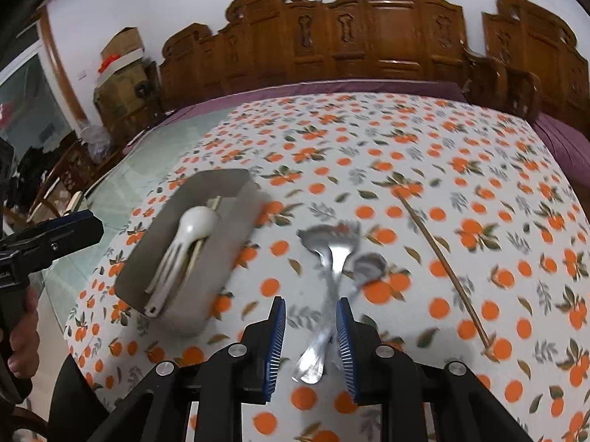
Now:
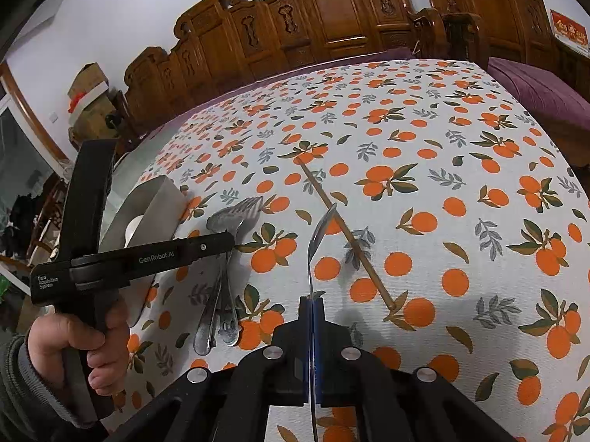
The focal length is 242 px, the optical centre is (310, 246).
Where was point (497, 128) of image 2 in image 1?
[550, 199]
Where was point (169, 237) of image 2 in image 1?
[242, 241]
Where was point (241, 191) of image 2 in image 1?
[336, 210]
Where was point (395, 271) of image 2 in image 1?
[488, 316]
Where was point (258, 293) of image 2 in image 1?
[376, 324]
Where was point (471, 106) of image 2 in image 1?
[531, 174]
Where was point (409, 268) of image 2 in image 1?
[497, 314]
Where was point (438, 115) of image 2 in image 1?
[508, 177]
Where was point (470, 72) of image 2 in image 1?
[526, 133]
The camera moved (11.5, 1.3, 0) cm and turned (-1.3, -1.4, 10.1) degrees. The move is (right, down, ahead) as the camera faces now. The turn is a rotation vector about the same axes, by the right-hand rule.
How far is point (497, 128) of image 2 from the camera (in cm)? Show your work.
Match in image 1: (550, 199)
Lens distortion: too large to triangulate
Depth ≈ 21.3 cm
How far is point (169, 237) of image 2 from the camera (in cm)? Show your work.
Match in image 1: (242, 241)
Lens distortion: too large to triangulate
Depth ≈ 28.2 cm
